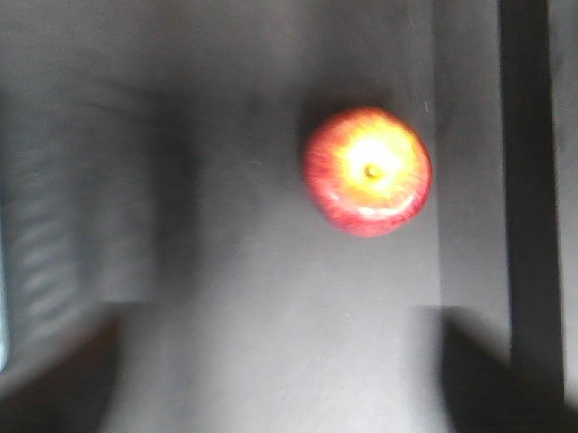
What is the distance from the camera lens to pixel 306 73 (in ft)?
1.187

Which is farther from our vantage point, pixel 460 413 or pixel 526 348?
pixel 526 348

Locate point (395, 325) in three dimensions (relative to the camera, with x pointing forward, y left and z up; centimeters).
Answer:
(36.4, -7.3, -7.4)

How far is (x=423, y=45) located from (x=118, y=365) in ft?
1.065

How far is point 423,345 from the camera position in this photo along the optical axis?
34.9 cm

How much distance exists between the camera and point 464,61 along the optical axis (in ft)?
1.179

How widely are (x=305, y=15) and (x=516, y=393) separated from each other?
1.064ft

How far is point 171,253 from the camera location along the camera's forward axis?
364 mm

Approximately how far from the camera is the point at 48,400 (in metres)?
0.081

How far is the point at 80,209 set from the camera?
0.365 metres

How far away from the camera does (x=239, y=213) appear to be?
1.192ft

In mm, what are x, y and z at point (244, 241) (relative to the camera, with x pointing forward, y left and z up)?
(364, 30, -17)

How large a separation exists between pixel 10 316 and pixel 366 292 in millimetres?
244

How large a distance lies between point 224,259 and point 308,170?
9.9 cm

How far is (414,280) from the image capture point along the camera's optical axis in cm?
36.4

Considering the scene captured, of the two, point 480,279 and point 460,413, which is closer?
point 460,413

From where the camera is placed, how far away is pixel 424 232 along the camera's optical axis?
0.362 metres

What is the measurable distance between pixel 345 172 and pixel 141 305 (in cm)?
17.0

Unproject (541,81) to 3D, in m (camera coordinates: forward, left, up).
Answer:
(0.309, -0.145, 0.078)

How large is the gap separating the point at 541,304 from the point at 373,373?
0.116m

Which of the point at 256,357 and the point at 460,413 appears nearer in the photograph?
the point at 460,413
